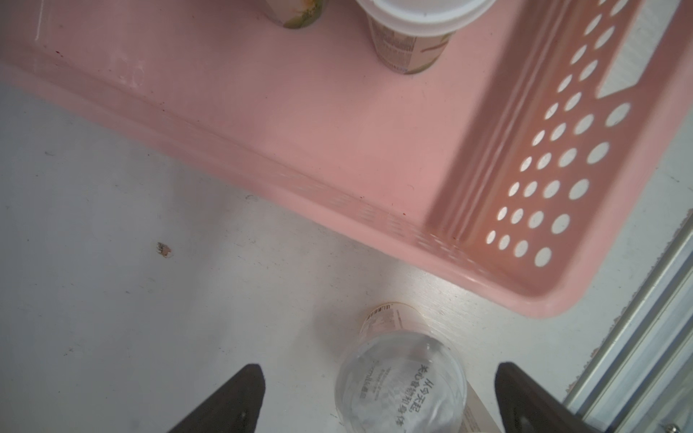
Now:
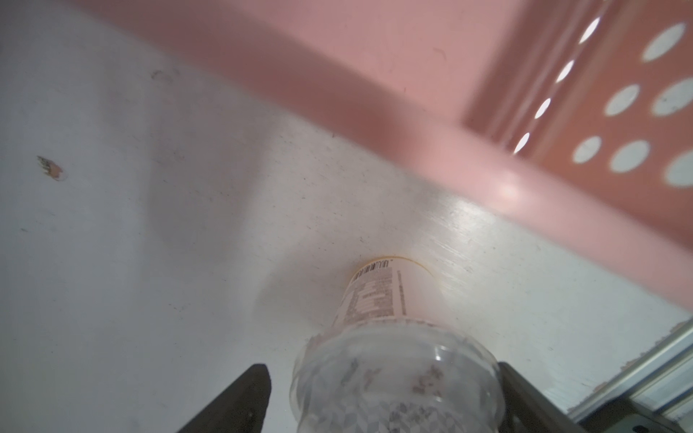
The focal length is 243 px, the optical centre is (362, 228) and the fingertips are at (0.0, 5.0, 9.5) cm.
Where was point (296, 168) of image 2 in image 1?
[325, 247]
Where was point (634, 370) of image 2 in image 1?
[576, 392]
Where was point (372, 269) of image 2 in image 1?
[379, 310]
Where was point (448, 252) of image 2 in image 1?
[425, 300]
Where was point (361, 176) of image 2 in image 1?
[367, 252]
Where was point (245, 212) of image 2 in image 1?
[289, 276]
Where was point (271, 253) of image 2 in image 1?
[304, 304]
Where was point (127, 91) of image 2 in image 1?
[228, 205]
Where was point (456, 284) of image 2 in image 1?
[433, 323]
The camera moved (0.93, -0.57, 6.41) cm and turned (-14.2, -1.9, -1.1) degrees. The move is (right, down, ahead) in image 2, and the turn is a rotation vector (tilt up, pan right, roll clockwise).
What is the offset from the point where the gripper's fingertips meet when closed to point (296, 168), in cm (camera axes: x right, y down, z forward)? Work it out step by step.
Same point in image 1: (325, 247)
Lens distortion: small
With the camera's turn undone = (325, 247) rotated by (14.2, 1.9, 1.1) degrees = (333, 186)
Parallax in x = 333 - 296 = 37 px
Pixels from centre = 333 - 362 = -29 px
Depth = (focal length × move right - pixels from centre × move ahead) / parallax = (243 × 0.93 - (-29) × 6.41) / 37 = (225.99 - (-185.89)) / 37 = 411.88 / 37 = 11.1 cm
Right of the camera ≈ -3.1 cm
Down from the camera ≈ -2.6 cm
Offset = (right, down, depth) - fingertips = (-3.1, -2.6, 11.1) - (0.0, 5.0, 9.5) = (-3.1, -7.6, 1.6) cm
If I closed now, would that point be between the fingertips? no
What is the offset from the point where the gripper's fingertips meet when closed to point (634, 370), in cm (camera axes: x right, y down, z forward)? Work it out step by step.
Same point in image 1: (576, 392)
Lens distortion: small
With the camera's turn undone = (576, 392) rotated by (14.2, 1.9, 1.1) degrees = (561, 322)
Parallax in x = 561 - 634 = -73 px
Pixels from centre = 561 - 362 = 199 px
Depth = (focal length × move right - pixels from centre × move ahead) / parallax = (243 × 0.93 - 199 × 6.41) / (-73) = (225.99 - 1275.59) / (-73) = -1049.6 / (-73) = 14.4 cm
Right of the camera ≈ 16.2 cm
Down from the camera ≈ 7.9 cm
Offset = (right, down, depth) - fingertips = (16.2, 7.9, 14.4) - (0.0, 5.0, 9.5) = (16.2, 2.9, 4.9) cm
If I closed now, would that point be between the fingertips? no
